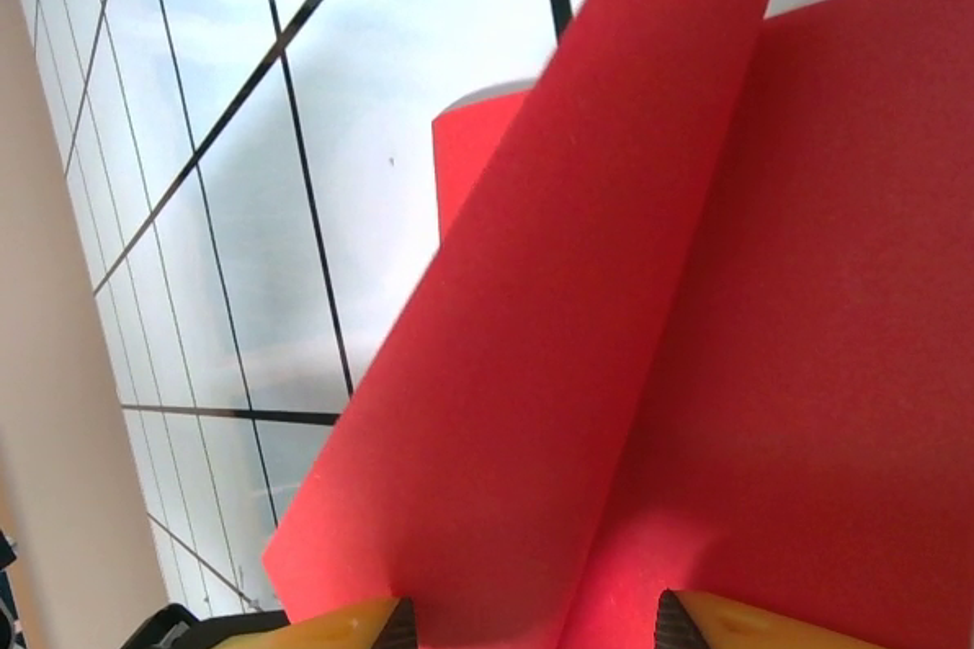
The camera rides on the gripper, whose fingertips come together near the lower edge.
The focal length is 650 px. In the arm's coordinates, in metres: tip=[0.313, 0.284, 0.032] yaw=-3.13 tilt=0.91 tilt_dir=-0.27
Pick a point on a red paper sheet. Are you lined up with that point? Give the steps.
Red paper sheet: pixel (455, 489)
Going straight down, the gripper lands at: (536, 627)
Error right in the image: about -0.006 m
Error up in the image: about 0.022 m
Image right, in the arm's axes = (cos(yaw), sin(yaw)) = (cos(-3.13), sin(-3.13)) = (-1.000, -0.012)
Image up, in the arm's axes = (-sin(yaw), cos(yaw)) = (0.012, -1.000)
Move = error right * image right + error up * image up = -0.006 * (-1.000, -0.012) + 0.022 * (0.012, -1.000) = (0.006, -0.022) m
Goal = tip + move = (0.313, 0.284) + (0.006, -0.022) = (0.319, 0.262) m
Distance to move = sqrt(0.006^2 + (-0.022)^2) = 0.023 m
Lined up (within 0.02 m)? 0.023 >= 0.02, so no
